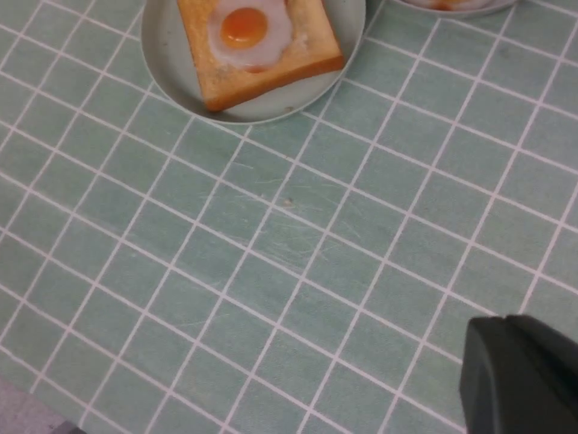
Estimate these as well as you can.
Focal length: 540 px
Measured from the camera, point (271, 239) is 42.3 cm away.
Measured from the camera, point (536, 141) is 41.1 cm away.
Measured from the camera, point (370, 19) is 46.1 cm away.
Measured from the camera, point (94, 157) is 46.8 cm away.
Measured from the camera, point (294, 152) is 43.9 cm away.
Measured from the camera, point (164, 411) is 40.1 cm away.
